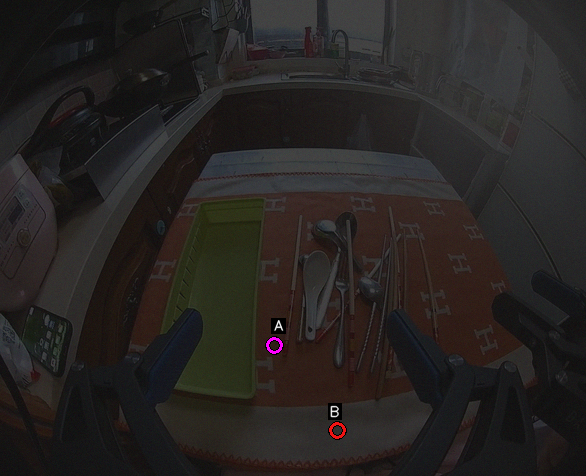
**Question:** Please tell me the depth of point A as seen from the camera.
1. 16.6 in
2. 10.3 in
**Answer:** 2.

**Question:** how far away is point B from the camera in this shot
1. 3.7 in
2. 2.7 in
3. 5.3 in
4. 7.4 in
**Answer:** 4.

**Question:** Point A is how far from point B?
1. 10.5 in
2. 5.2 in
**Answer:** 2.

